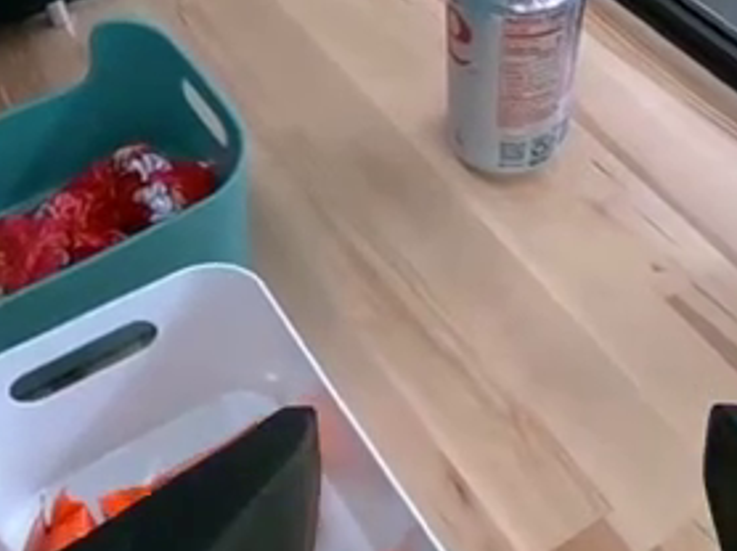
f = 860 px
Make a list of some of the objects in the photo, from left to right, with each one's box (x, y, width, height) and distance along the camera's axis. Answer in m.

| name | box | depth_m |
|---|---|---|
| red candy bag | [32, 167, 93, 98] | 0.405 |
| red candy bag | [114, 146, 103, 87] | 0.408 |

